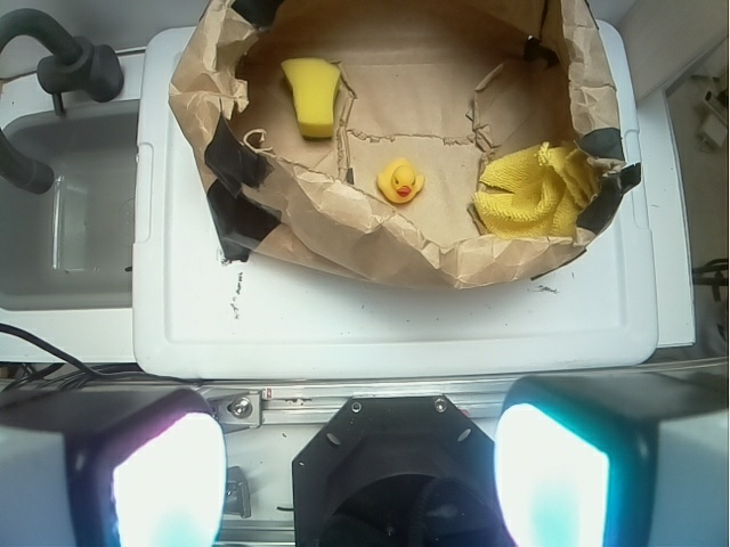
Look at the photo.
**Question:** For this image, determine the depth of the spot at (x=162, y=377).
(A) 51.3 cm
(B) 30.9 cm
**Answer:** B

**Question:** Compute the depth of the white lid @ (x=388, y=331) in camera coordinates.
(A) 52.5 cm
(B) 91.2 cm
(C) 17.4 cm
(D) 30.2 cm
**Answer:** D

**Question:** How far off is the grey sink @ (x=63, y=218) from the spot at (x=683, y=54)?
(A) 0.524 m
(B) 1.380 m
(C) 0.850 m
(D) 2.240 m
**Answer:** A

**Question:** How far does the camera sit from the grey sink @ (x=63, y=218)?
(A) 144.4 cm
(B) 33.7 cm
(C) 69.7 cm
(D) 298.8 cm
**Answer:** B

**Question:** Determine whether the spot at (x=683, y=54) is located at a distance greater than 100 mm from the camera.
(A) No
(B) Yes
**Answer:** B

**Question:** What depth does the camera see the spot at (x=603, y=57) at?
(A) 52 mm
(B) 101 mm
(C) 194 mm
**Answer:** C

